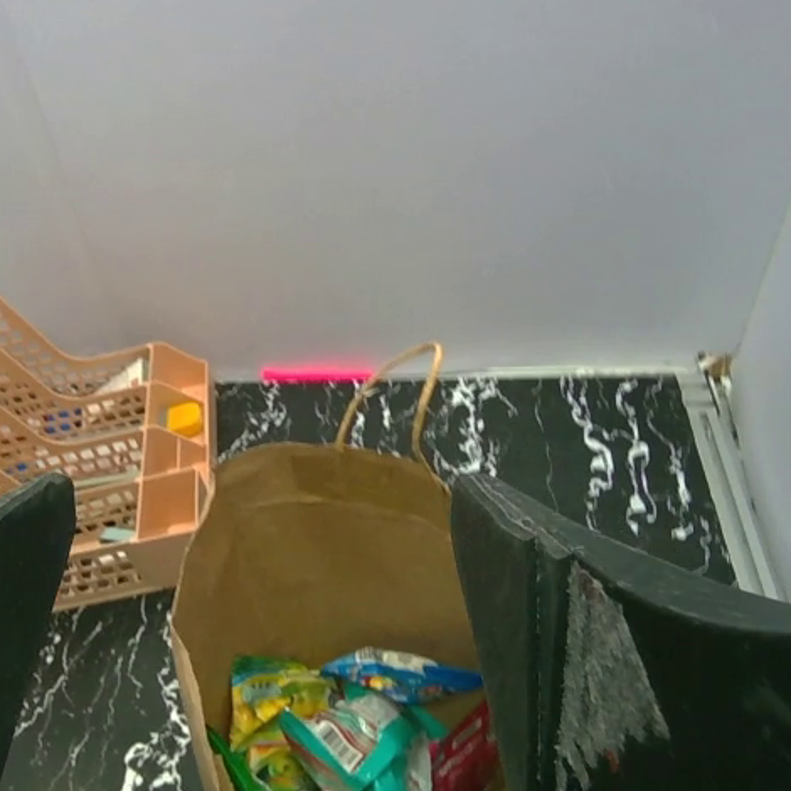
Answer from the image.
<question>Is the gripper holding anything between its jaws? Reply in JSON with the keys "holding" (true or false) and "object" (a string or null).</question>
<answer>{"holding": false, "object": null}</answer>
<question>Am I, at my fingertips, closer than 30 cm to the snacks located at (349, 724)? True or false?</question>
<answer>false</answer>
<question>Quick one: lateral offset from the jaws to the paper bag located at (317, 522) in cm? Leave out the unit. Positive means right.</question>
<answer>2.4</answer>
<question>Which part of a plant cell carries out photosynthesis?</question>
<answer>The chloroplast carries out photosynthesis.</answer>
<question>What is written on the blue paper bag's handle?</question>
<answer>The paper bag is brown, not blue, and no writing can be seen on its handle.</answer>
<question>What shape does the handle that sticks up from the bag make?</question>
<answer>It makes a narrow, upside-down U-shaped loop.</answer>
